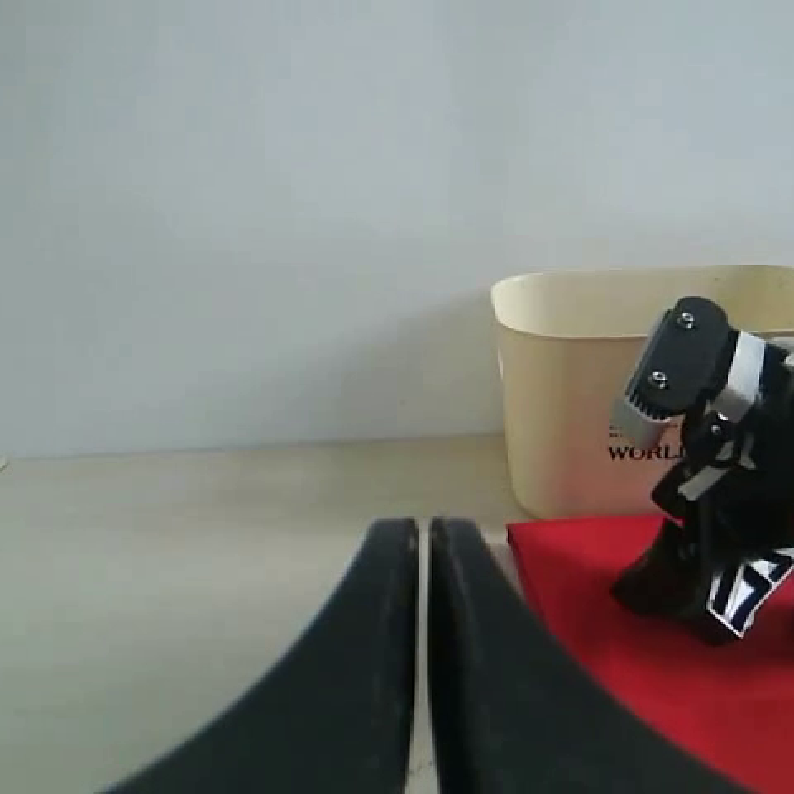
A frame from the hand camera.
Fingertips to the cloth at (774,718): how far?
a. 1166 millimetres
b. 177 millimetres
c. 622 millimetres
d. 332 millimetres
d
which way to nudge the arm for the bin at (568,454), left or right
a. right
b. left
a
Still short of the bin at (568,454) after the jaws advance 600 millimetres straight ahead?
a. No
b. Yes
a
